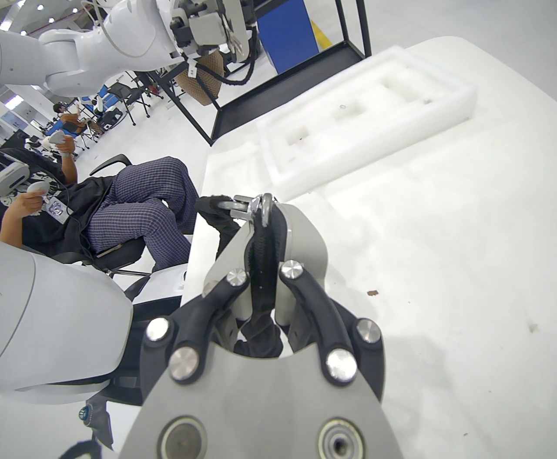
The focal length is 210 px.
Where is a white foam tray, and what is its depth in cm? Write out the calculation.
Position in the image: (393, 99)
Opposite edges: (263, 158), (450, 74)
Span in the image = √((450 − 263)² + (158 − 74)²) = 205 px
Real span ≈ 29.6 cm
Distance = focal length × real span ÷ span in the image = 210 × 29.6 ÷ 205 = 30.3 cm
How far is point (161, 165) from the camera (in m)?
0.836
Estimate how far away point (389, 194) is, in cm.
27.5
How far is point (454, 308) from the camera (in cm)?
18.5
